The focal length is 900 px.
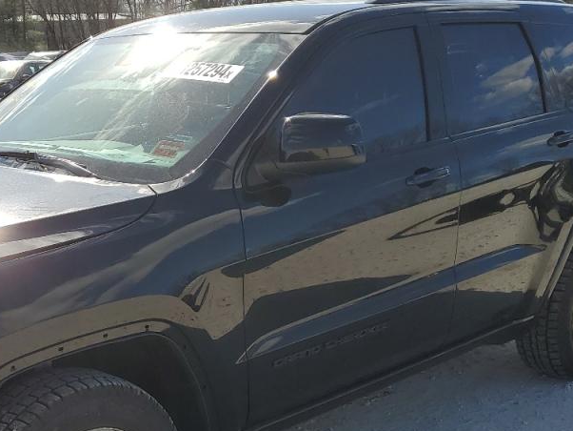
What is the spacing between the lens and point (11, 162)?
345 centimetres

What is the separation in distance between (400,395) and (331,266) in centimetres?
172

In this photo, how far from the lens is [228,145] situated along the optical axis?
10.3 ft

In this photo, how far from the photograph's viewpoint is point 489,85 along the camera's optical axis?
430cm

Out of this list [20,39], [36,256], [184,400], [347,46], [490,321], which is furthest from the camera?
[20,39]

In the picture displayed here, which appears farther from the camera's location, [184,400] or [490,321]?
[490,321]

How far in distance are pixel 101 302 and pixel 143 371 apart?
503 millimetres

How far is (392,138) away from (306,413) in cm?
116

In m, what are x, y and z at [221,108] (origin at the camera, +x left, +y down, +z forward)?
(0.24, -0.39, 3.32)

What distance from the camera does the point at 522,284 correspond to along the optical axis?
4.51 meters

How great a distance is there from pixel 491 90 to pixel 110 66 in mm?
1727

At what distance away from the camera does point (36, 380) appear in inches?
105

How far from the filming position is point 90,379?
273cm

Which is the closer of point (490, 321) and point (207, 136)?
point (207, 136)

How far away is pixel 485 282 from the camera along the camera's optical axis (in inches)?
167

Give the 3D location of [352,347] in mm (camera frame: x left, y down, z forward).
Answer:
(-259, 521, 3565)

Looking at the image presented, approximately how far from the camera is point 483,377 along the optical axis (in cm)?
516

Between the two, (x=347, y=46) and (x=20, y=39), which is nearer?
(x=347, y=46)

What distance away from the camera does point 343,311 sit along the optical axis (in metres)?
3.48

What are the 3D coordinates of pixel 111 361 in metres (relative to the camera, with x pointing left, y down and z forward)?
(0.60, 0.50, 3.01)

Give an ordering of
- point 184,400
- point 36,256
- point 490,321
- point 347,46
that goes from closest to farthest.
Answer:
point 36,256 → point 184,400 → point 347,46 → point 490,321

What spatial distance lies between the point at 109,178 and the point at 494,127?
1.91m

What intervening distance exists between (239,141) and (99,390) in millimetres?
1009
